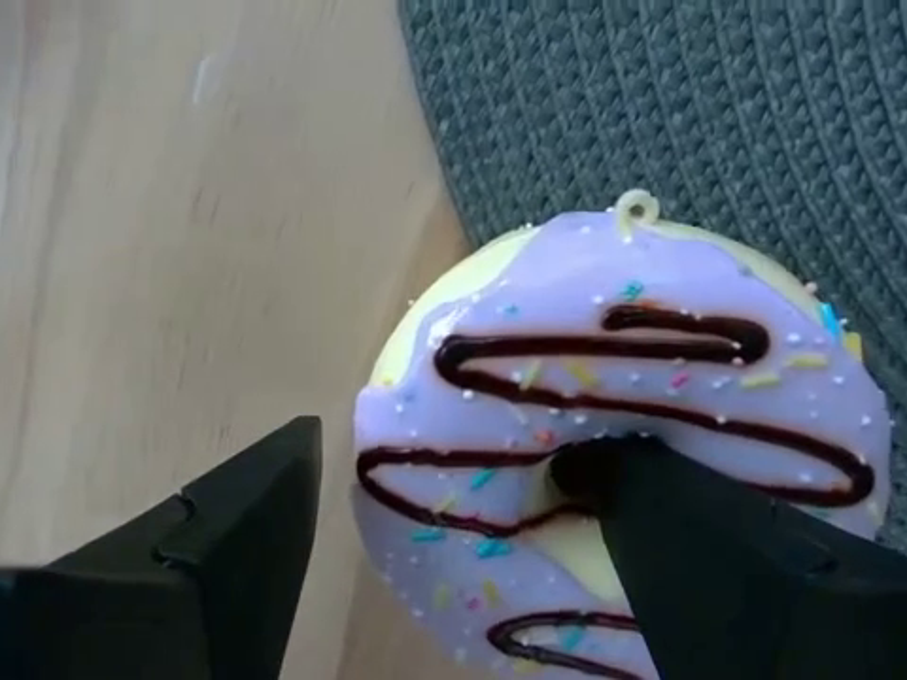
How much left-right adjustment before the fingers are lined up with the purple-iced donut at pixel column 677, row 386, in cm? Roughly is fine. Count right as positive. 3
